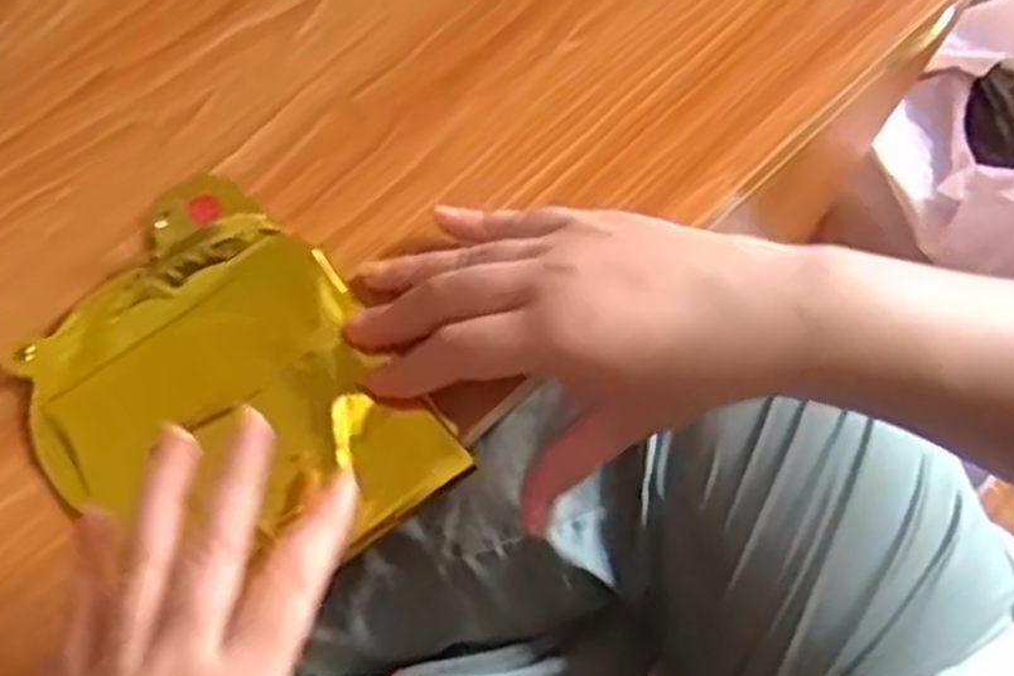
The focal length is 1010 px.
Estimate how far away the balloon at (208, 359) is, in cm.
39.7
